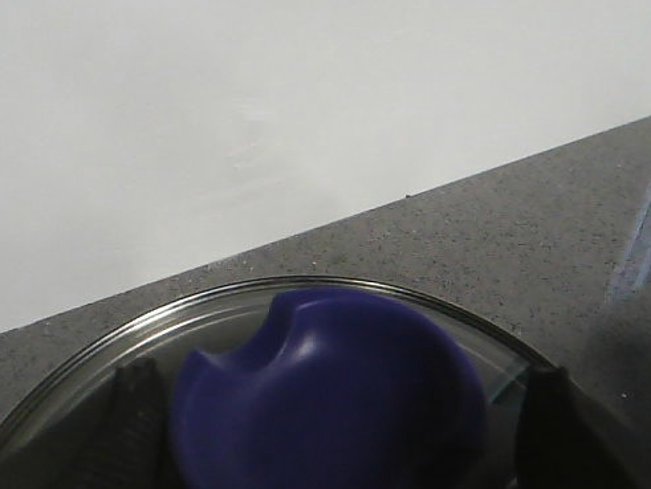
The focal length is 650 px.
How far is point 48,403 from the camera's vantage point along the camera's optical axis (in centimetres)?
17.8

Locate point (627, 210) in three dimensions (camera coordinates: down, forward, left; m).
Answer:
(-0.027, 0.513, -0.240)

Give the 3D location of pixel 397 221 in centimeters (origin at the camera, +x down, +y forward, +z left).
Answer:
(-1.7, 48.6, -5.4)

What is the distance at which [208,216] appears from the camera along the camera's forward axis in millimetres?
425

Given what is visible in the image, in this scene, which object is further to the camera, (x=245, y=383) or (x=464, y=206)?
(x=464, y=206)

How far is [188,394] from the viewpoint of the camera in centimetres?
12.3

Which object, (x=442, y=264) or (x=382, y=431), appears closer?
(x=382, y=431)

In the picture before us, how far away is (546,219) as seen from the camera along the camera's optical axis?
0.50 meters

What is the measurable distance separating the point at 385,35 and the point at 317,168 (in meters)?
0.10

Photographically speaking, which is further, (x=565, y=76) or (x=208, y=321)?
(x=565, y=76)

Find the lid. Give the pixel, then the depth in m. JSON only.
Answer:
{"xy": [215, 313], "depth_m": 0.207}

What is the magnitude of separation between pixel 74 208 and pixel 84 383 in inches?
8.23

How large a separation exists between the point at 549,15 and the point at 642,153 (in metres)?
0.17

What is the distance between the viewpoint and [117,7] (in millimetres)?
320

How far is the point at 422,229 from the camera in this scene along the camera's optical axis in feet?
1.58

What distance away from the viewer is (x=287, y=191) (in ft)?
1.47

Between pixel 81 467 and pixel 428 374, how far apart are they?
7.3 centimetres

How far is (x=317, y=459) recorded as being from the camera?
121mm
